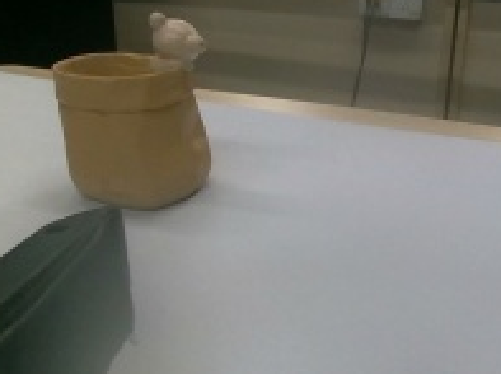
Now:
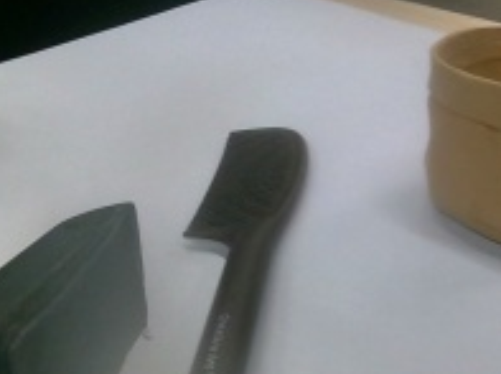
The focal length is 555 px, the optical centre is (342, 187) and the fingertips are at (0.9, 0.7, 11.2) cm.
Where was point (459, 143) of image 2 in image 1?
[82, 132]
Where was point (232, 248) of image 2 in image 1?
out of view
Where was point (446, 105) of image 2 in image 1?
[67, 104]
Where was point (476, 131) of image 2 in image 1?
[91, 118]
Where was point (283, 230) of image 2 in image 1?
out of view
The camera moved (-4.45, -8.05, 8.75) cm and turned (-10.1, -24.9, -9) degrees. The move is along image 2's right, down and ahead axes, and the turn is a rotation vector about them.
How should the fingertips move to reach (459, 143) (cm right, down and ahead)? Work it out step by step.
Match in image 1: (82, 132)
Lens distortion: small
Without the rotation = (82, 132) rotated by (10.1, 24.9, 9) degrees = (354, 19)
Disparity in y = 19 - 143 = -124 px
Pixels from centre = 19 - 187 = -168 px
Depth = (focal length * move down - pixels from centre * move ahead) / disparity = (555 * (-8.05) - (-168) * 8.75) / (-124) = (-4467.75 - (-1470)) / (-124) = -2997.75 / (-124) = 24.2 cm
Right of the camera = (x - centre x) * depth / focal length = (459 - 342) * 24.2 / 555 = 5.1 cm
Down from the camera = (y - centre y) * depth / focal length = (143 - 187) * 24.2 / 555 = -1.9 cm
From the fingertips = (right, down, depth) - fingertips = (5.1, -1.9, 24.2) - (0.9, 0.7, 11.2) = (4.2, -2.6, 13.0) cm
Between the fingers? no
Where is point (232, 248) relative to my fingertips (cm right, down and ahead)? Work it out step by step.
Match in image 1: out of view, so can't triangulate
Depth ~ 24.7 cm
Right of the camera = (x - centre x) * depth / focal length = (232 - 342) * 24.7 / 555 = -4.9 cm
Down from the camera = (y - centre y) * depth / focal length = (248 - 187) * 24.7 / 555 = 2.7 cm
From the fingertips = (right, down, depth) - fingertips = (-4.9, 2.7, 24.7) - (0.9, 0.7, 11.2) = (-5.8, 2.0, 13.5) cm
Between the fingers? no
